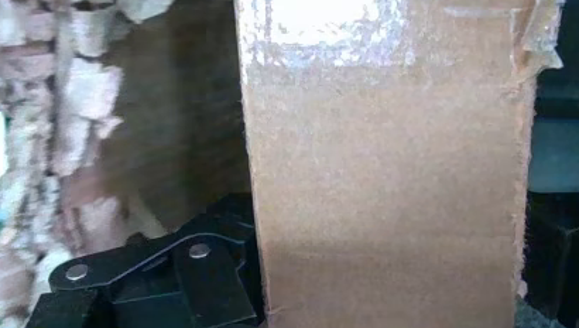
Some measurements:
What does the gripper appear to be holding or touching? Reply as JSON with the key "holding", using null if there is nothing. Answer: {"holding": "brown cardboard"}
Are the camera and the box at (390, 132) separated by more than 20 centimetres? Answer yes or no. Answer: no
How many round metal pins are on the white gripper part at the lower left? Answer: Two, but that part is black, not white.
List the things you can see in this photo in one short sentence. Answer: There is a piece of brown cardboard with shiny tape at the top, black gripper parts, and a blurry pile of pale, torn-looking material on the left.
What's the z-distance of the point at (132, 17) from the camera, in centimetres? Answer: 14.4 centimetres
